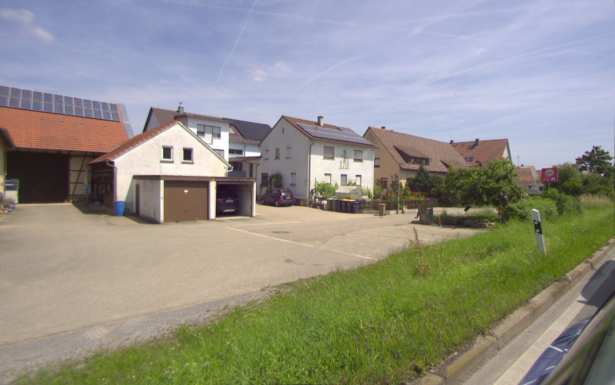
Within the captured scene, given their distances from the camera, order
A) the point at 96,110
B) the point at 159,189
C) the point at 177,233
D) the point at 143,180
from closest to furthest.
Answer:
1. the point at 177,233
2. the point at 159,189
3. the point at 143,180
4. the point at 96,110

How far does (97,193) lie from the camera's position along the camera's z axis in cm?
3052

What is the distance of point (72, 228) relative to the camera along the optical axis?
15.0m

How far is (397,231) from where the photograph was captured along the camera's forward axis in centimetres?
1512

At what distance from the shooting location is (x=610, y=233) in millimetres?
9544

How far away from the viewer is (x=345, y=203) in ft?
88.7

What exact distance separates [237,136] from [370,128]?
744 inches

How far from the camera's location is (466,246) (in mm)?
9241

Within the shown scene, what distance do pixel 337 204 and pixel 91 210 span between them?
19318 millimetres

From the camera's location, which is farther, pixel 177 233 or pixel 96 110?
pixel 96 110

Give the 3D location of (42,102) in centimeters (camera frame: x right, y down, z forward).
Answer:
(-2540, -811, 3096)

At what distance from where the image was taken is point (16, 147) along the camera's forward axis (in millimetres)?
24945

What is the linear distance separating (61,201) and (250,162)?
18.2 metres

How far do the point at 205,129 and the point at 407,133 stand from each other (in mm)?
31816

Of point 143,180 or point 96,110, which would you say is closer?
point 143,180

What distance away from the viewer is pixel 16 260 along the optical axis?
26.9 ft

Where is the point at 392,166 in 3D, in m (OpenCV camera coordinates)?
(12.14, -2.97, 43.11)

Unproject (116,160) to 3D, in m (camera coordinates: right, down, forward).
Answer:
(-12.25, -1.77, 20.79)

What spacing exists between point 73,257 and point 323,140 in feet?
83.8

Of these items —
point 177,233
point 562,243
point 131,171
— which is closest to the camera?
point 562,243

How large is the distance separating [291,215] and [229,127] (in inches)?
893

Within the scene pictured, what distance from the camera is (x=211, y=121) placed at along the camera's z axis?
37237mm
